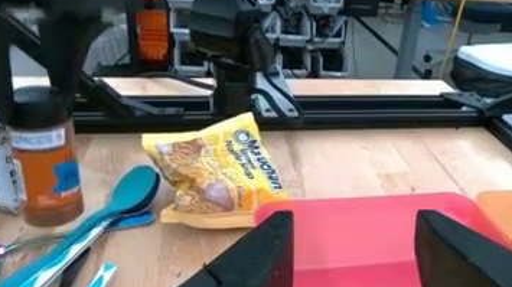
Input: Which direction, right or left, do you sweep the orange jar seen at [41, 121] to get it farther from the gripper, as the camera sees it?
Output: left
Input: If the gripper's lateral error is its position minus the orange jar seen at [41, 121]'s, with leftward positive in the camera view, is that error positive or negative?
Output: negative
